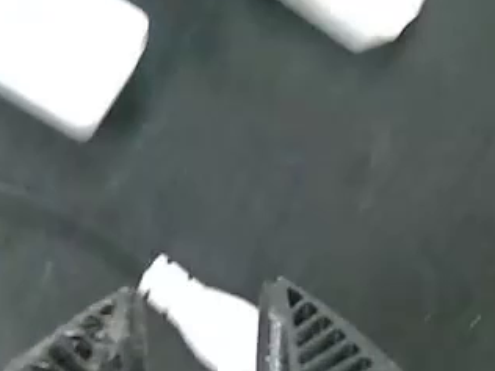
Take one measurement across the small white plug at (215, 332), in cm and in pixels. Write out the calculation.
Physical span ≈ 2.1 cm
Opposite edges: (192, 352), (250, 304)
Span in the image = √((250 - 192)² + (352 - 304)²) = 75 px
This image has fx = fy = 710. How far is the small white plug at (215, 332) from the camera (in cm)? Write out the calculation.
Depth = focal length · physical span / span in the image = 710 · 2.1 / 75 = 19.9 cm
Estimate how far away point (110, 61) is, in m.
0.176
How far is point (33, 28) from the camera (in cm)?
17.2
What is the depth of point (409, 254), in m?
0.216
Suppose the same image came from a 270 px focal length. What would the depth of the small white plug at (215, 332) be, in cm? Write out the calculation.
Depth = focal length · physical span / span in the image = 270 · 2.1 / 75 = 7.6 cm
